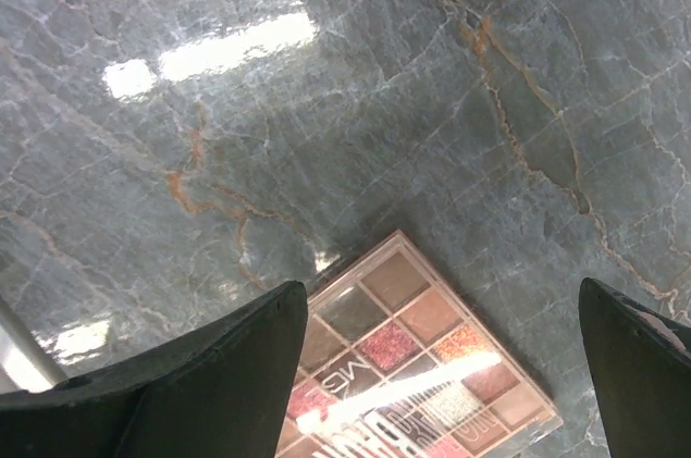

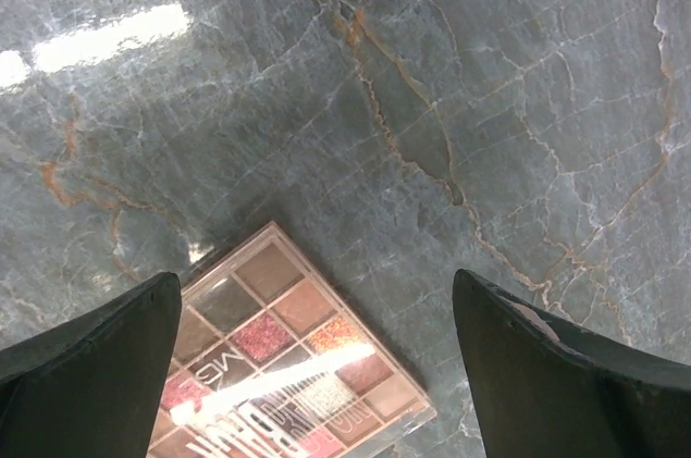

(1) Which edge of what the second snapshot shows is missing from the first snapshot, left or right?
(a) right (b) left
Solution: a
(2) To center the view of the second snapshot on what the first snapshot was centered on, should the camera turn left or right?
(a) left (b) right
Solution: a
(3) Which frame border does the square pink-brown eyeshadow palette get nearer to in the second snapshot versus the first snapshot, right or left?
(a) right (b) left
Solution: b
